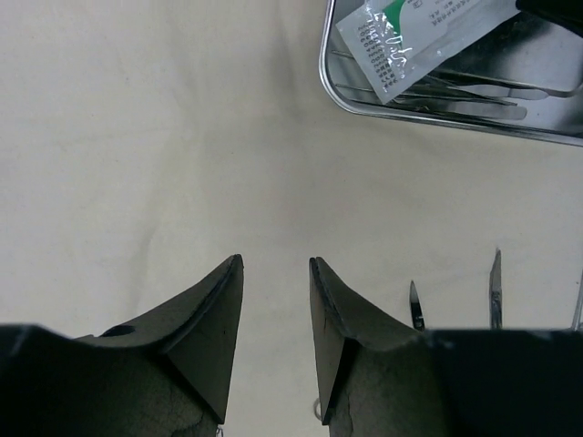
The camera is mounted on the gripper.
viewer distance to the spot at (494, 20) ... 9.2 in
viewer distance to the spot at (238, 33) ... 9.1 in
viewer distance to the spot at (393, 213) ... 11.2 in
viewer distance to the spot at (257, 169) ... 10.4 in
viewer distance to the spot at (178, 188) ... 10.4 in
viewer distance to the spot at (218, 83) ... 9.5 in
